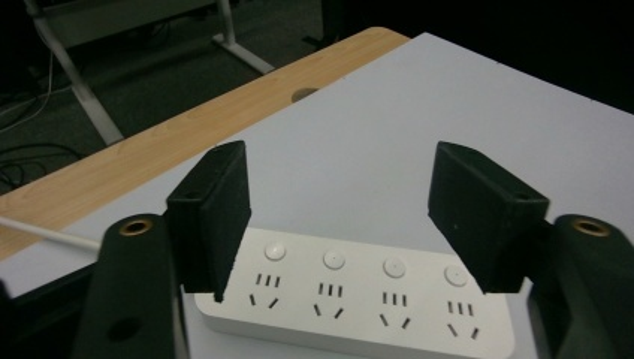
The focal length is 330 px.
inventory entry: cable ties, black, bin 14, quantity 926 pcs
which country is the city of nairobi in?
nairobi is in kenya.
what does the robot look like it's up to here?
it seems to be lining its gripper up with a white power strip, maybe to grab it or press a button.
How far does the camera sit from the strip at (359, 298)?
The strip at (359, 298) sits about 21.1 centimetres away.
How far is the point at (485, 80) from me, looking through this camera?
44.3 centimetres or so.
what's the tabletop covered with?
a plain white sheet or board
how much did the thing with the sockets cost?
i can't tell its price from a photo.
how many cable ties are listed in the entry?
926 pcs
